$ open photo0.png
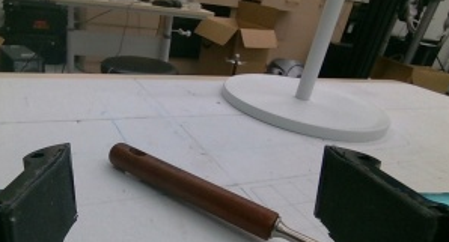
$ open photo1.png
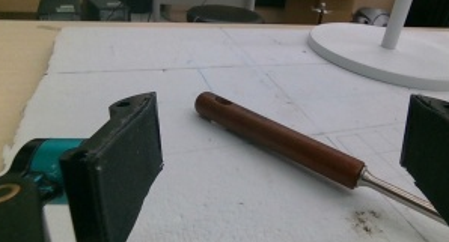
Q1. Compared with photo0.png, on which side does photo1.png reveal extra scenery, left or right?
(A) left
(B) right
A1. A

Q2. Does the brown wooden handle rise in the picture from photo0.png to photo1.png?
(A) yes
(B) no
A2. A

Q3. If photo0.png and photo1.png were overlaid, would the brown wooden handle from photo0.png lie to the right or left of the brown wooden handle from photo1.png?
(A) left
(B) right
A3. A

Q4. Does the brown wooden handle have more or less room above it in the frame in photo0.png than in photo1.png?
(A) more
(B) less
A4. A

